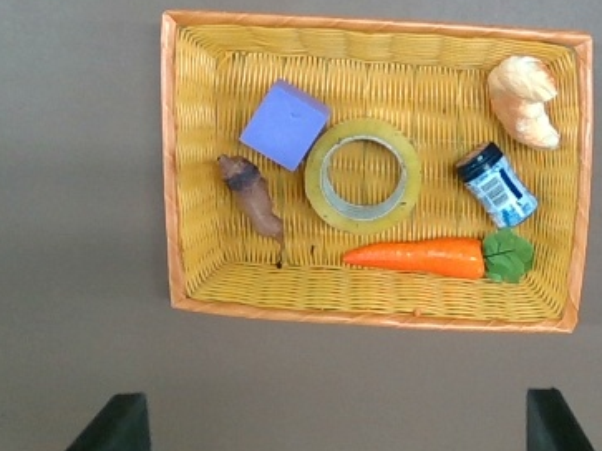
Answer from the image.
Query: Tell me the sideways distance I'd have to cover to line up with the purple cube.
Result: Left by 7.1 cm.
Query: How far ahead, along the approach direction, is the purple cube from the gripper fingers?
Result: 43.6 cm.
